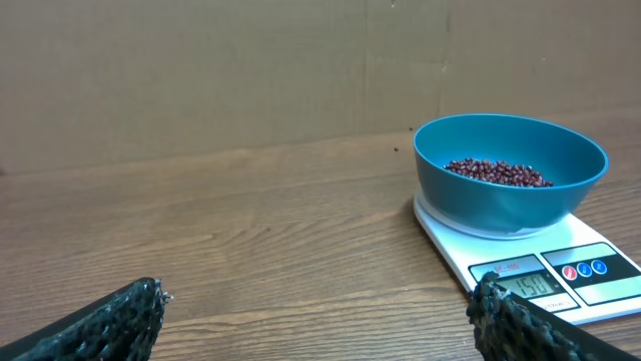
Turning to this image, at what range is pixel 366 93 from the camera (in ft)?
1.941

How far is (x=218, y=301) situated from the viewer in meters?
0.304

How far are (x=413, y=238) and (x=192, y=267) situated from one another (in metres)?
0.242

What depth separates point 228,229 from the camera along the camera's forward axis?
400mm

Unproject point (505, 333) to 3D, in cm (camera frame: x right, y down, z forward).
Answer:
(4.6, 3.8, 8.1)

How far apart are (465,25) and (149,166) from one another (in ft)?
1.970

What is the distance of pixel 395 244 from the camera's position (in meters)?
0.357

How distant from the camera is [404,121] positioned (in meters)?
0.627

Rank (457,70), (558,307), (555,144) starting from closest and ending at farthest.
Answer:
(558,307) → (555,144) → (457,70)

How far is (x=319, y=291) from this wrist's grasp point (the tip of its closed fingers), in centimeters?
22.3

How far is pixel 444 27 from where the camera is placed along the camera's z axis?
0.553 m

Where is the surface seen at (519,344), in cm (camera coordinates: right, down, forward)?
(4.7, 3.9, 7.7)

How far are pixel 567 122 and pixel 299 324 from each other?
635 mm

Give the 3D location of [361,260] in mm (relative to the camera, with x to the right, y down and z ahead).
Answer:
(40, 81, 339)

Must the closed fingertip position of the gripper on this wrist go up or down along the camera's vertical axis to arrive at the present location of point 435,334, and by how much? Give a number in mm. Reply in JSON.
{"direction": "down", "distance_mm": 89}

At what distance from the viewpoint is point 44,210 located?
0.467m

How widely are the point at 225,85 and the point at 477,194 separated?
44.4 centimetres

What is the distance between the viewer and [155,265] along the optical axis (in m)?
0.352

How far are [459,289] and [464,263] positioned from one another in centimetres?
2.5

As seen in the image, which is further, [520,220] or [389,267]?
[389,267]

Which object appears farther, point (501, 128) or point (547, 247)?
point (501, 128)

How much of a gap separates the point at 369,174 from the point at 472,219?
0.210 m

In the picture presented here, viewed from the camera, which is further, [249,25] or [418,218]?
[249,25]

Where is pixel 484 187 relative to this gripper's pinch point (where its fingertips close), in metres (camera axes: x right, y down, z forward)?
(0.132, -0.029, 0.167)

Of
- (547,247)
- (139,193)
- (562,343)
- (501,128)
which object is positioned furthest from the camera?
(139,193)

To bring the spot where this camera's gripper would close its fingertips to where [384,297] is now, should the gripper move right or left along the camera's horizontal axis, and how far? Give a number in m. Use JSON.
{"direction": "right", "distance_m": 0.057}

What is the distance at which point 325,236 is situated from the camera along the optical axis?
0.376 metres
